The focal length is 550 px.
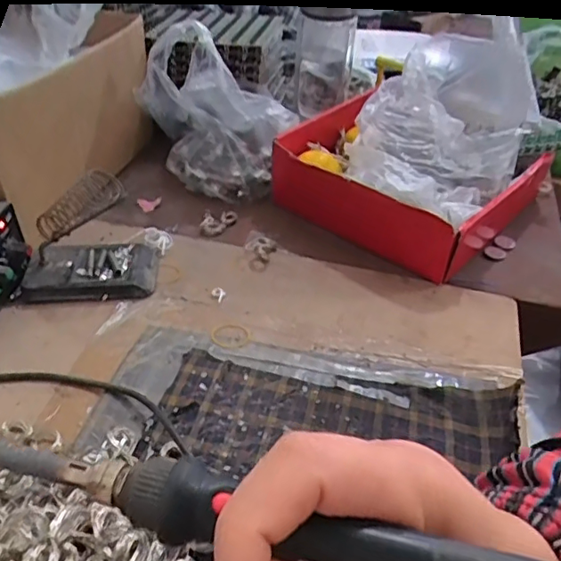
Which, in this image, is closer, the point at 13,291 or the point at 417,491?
the point at 417,491

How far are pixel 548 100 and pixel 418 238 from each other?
770 mm

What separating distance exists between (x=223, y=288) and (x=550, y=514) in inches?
13.04

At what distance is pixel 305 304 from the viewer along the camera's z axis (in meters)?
0.47

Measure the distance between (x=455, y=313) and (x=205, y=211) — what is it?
27.1 centimetres

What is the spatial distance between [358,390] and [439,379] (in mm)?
63

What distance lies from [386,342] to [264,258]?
0.449 ft

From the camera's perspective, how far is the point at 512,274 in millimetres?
497

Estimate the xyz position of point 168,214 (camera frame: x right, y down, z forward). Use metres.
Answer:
(-0.117, -0.070, 0.578)

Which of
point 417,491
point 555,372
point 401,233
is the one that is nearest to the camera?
point 417,491

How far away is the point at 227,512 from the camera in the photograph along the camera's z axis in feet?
0.46

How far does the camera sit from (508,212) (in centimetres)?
58.9

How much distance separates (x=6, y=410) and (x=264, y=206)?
0.33 metres

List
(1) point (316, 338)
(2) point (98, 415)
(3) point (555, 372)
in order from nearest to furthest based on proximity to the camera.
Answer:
(2) point (98, 415) < (1) point (316, 338) < (3) point (555, 372)

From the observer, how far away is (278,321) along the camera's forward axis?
1.502 ft

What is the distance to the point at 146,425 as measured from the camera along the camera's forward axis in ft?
1.21

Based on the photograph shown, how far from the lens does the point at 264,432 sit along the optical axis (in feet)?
1.20

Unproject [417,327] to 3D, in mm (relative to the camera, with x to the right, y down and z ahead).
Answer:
(113, 39, 456)

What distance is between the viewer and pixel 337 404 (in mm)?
383

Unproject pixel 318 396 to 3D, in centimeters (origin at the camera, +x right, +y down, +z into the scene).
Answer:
(2.7, 8.2, 39.0)

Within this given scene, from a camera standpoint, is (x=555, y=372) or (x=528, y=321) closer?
(x=528, y=321)

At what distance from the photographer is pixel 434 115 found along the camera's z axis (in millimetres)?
544

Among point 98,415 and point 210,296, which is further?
point 210,296
